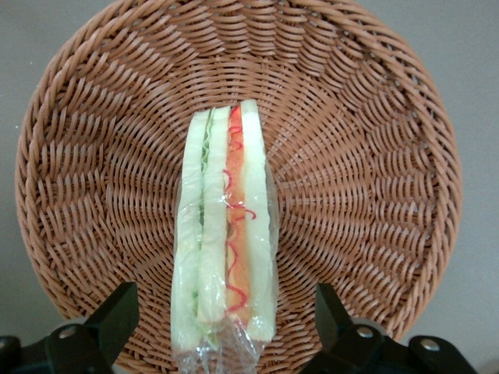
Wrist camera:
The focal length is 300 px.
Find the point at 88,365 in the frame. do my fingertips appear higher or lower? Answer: higher
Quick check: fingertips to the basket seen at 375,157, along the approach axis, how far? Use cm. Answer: 7.8cm
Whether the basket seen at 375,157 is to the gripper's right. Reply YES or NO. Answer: YES
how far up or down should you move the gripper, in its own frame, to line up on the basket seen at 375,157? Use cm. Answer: 6.6cm up
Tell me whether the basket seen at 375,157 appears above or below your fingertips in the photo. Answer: above
